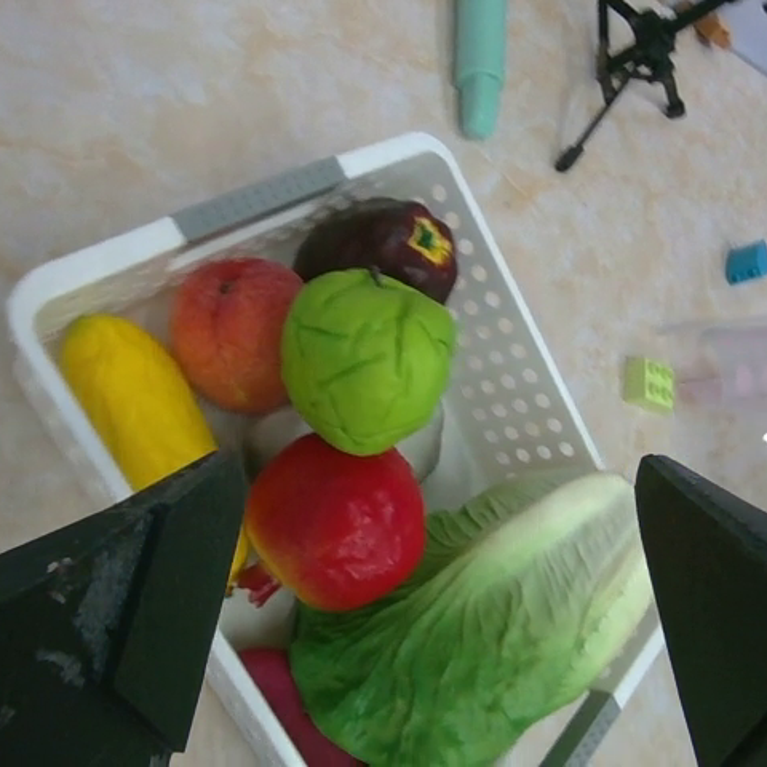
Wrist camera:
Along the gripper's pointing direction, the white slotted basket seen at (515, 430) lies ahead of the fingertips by 148 mm.
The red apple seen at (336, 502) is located 124 mm from the end effector's fingertips.
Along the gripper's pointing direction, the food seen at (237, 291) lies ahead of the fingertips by 128 mm.
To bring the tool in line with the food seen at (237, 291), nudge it left.
